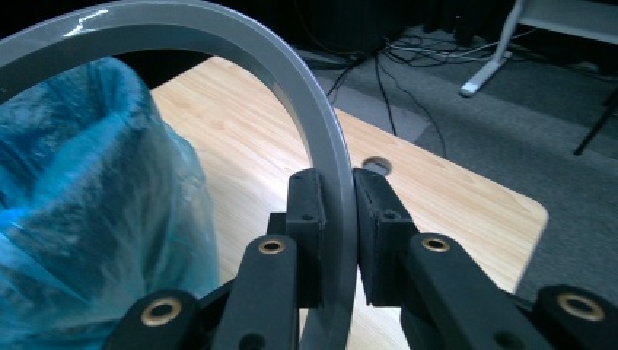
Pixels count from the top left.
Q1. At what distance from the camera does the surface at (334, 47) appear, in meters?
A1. Its depth is about 1.877 meters.

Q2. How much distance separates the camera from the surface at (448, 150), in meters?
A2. I'd say 1.443 meters.

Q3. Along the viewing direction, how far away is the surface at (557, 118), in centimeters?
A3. It's about 153.0 centimeters away.

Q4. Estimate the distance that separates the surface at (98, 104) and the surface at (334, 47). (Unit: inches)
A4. That's roughly 68.6 inches.

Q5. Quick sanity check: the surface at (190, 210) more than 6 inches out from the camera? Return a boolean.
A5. true

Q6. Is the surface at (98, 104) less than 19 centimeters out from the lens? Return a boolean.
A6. false

